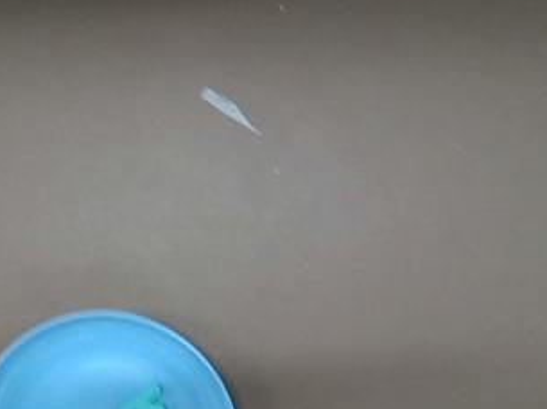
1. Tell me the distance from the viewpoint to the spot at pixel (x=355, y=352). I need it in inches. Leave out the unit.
20.6
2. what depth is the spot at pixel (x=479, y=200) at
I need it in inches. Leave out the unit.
21.5
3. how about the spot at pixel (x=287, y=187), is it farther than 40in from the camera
No
